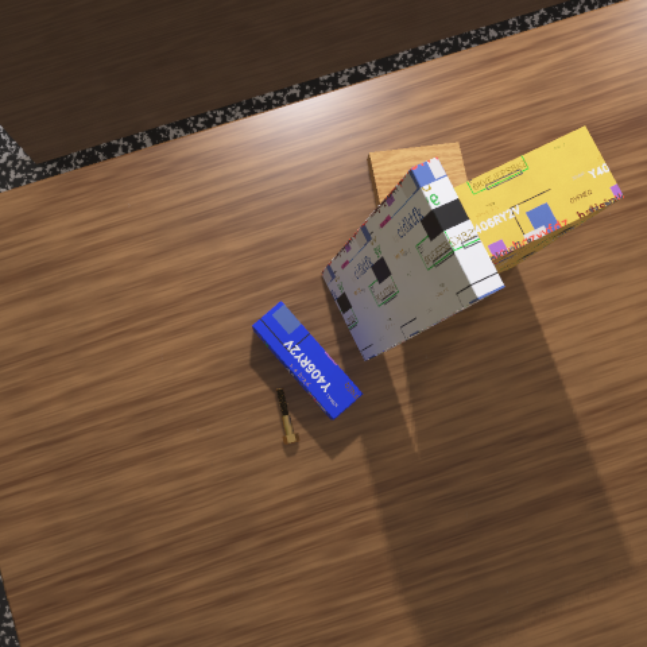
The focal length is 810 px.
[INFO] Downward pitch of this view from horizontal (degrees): 82 degrees
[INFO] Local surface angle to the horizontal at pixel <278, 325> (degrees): 0 degrees
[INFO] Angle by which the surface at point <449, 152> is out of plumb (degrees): 77 degrees
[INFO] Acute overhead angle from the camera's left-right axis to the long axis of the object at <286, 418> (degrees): 77 degrees
